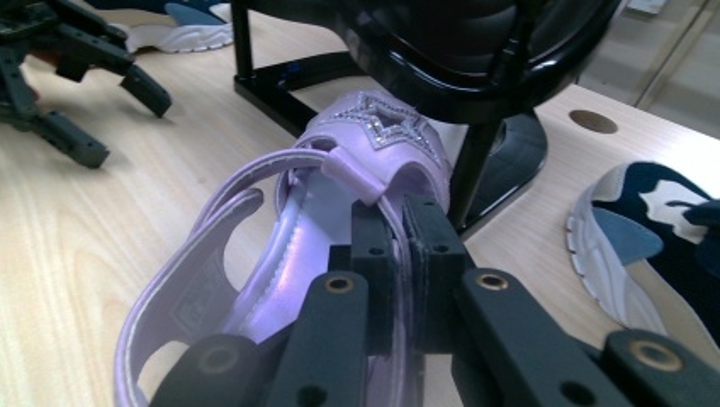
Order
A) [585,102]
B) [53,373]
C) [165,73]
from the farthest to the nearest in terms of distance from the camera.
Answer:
[585,102], [165,73], [53,373]

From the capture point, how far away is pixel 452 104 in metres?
0.17

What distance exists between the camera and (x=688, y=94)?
1201 mm

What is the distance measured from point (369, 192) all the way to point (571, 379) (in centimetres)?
6.6

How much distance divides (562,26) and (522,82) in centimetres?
4.8

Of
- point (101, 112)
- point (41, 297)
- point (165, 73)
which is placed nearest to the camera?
point (41, 297)

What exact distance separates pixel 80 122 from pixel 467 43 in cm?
30.2

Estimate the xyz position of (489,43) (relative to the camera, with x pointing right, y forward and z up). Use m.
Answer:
(0.070, 0.198, 0.086)

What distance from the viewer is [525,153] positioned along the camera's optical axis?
0.30 metres

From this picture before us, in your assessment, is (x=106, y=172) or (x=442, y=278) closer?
(x=442, y=278)

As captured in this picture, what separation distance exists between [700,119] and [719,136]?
0.246ft

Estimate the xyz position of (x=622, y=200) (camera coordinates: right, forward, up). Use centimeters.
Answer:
(15.3, 21.3, 0.1)

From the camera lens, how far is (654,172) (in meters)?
0.23

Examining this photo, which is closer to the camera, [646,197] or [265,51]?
[646,197]

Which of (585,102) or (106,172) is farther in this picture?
(585,102)

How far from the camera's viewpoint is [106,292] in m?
0.19

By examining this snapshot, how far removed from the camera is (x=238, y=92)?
1.157 feet

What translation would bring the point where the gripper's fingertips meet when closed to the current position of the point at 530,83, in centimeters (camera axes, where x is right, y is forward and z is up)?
(6.9, 5.4, 6.0)

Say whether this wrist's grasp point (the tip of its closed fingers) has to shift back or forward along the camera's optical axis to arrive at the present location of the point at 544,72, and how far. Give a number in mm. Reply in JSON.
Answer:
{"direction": "forward", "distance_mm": 53}

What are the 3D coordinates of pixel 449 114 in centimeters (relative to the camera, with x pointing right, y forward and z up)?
(4.3, 17.5, 4.2)

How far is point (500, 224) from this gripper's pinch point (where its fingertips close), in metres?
0.17

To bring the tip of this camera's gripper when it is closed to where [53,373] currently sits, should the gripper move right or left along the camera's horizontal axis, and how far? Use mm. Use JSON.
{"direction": "left", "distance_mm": 141}

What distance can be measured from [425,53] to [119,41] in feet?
0.84

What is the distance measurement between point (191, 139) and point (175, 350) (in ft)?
0.58

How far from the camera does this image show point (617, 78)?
4.412ft

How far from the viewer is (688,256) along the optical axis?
16.2 centimetres

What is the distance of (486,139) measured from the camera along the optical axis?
0.615 feet
